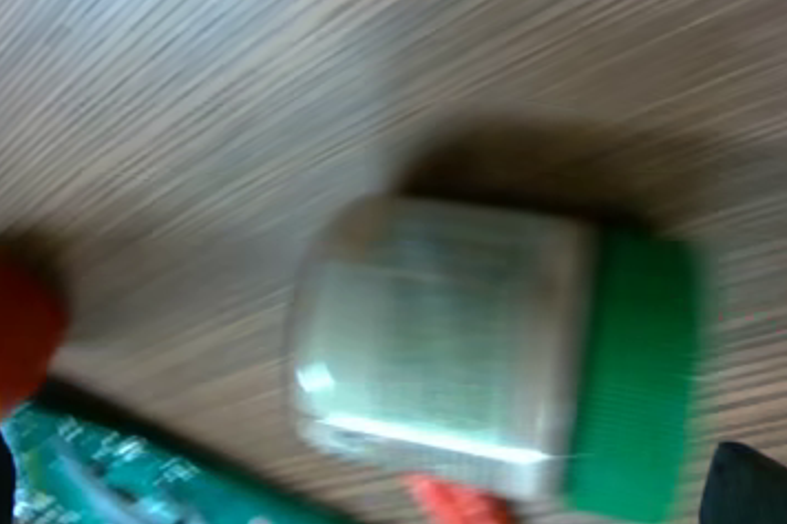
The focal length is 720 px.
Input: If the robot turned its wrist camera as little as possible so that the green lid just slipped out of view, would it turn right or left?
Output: left
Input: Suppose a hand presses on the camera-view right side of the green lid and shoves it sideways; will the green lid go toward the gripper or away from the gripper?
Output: toward the gripper
